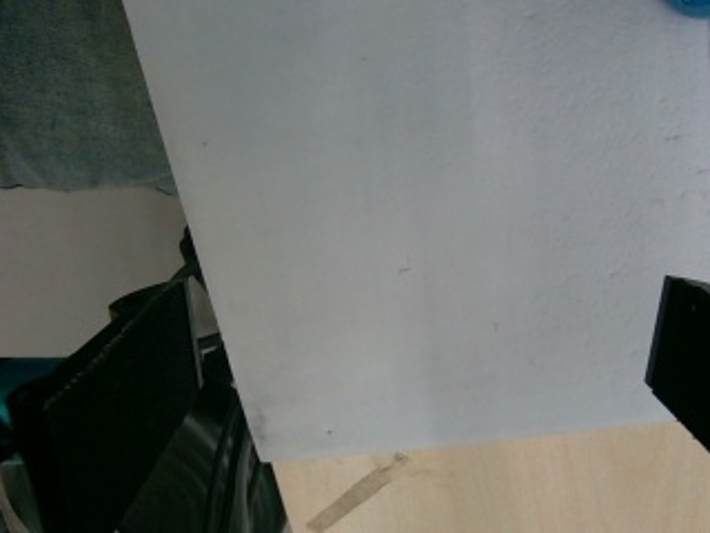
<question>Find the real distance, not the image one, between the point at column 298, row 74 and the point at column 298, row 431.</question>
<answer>That's roughly 183 millimeters.</answer>
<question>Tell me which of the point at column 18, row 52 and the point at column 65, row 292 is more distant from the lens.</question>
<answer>The point at column 65, row 292, it's more distant.</answer>
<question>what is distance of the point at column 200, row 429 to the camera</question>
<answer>Estimated at 469 millimeters.</answer>
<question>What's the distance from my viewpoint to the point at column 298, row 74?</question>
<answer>209 millimeters.</answer>
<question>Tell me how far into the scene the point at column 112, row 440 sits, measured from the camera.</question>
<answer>72 millimeters, roughly.</answer>
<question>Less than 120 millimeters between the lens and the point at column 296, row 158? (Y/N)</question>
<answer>N.</answer>
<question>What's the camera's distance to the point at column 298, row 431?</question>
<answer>Roughly 265 millimeters from the viewpoint.</answer>
